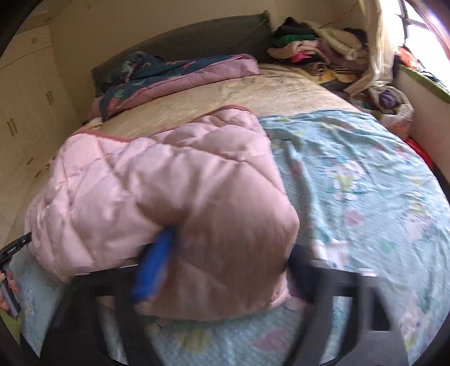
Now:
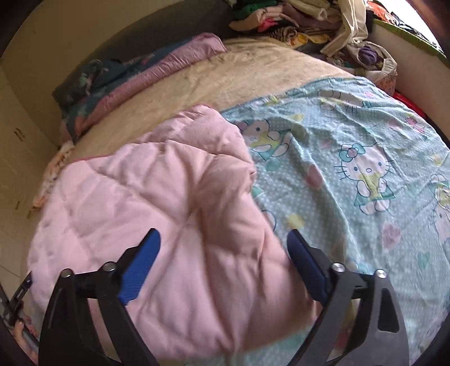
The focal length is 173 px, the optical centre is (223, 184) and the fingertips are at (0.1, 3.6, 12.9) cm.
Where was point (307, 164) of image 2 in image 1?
[296, 161]
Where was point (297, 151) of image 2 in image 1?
[291, 153]
